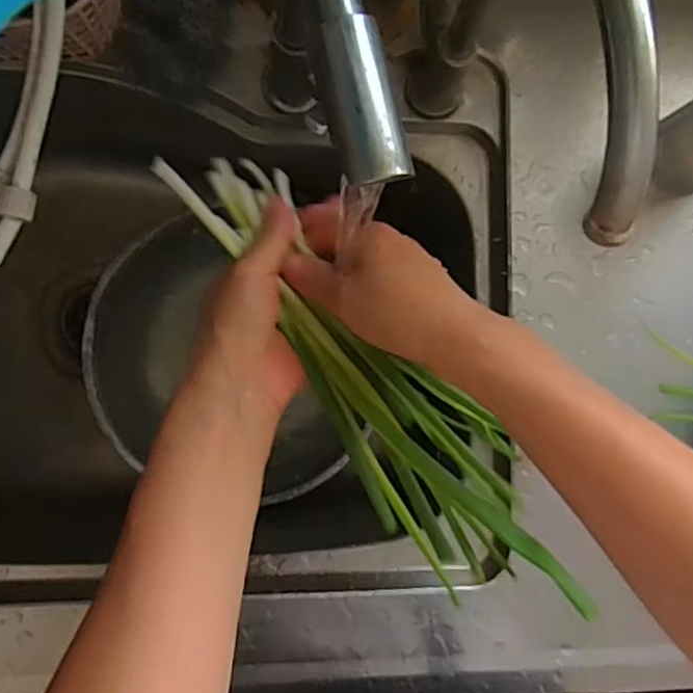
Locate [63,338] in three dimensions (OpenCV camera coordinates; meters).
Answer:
(-0.280, -0.009, 0.670)

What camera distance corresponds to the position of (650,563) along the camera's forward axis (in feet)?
0.881

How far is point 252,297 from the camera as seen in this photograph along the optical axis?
1.187 feet

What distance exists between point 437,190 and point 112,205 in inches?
13.98

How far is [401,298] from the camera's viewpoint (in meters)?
0.329

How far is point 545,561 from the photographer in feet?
0.940

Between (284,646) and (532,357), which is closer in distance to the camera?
(532,357)

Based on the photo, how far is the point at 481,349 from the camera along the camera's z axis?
31.0cm

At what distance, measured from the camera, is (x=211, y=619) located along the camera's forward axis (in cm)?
30.5

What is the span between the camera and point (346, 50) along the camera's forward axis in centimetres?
25.6

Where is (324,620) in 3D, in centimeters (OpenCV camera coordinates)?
(-1.5, 19.0, 47.5)

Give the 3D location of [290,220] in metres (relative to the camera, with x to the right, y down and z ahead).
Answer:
(-0.033, -0.075, 0.395)

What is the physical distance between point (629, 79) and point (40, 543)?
637mm

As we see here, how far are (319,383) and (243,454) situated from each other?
76 mm

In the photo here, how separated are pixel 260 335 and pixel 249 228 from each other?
0.082 metres

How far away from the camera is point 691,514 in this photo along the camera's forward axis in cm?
25.7

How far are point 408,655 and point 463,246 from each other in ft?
0.983

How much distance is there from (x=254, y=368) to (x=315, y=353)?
54 millimetres

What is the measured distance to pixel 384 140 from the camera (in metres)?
0.254

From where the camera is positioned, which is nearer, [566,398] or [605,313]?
[566,398]

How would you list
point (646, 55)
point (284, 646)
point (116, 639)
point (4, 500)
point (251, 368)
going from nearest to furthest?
point (646, 55)
point (116, 639)
point (251, 368)
point (284, 646)
point (4, 500)

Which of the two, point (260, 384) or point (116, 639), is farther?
point (260, 384)

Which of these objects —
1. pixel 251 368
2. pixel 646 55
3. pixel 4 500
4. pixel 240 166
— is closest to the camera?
pixel 646 55
